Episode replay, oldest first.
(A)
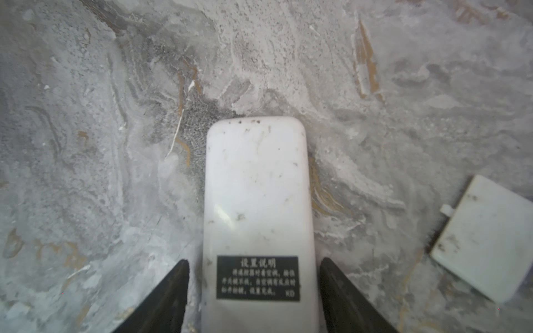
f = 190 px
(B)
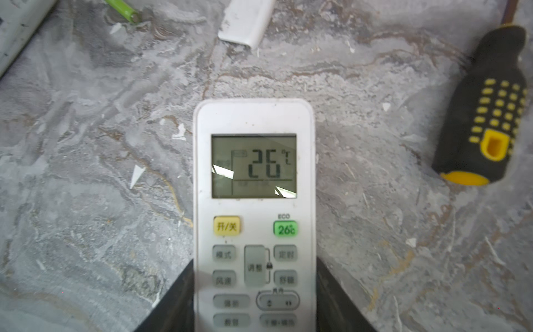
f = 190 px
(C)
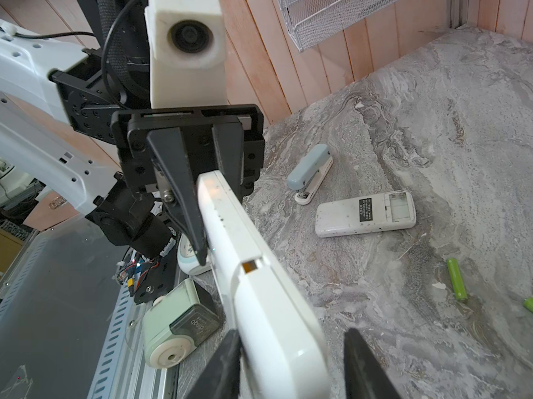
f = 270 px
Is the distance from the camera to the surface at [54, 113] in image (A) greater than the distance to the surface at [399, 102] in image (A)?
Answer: Yes.
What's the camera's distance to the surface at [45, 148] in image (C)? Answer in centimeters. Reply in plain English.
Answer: Around 38.6 centimetres.
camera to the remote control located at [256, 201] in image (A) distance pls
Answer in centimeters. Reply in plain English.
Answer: Maybe 9.0 centimetres.
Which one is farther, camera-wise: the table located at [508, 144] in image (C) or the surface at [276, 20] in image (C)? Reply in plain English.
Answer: The surface at [276, 20] in image (C) is farther.
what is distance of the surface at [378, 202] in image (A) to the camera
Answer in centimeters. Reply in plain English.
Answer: Roughly 10.1 centimetres.
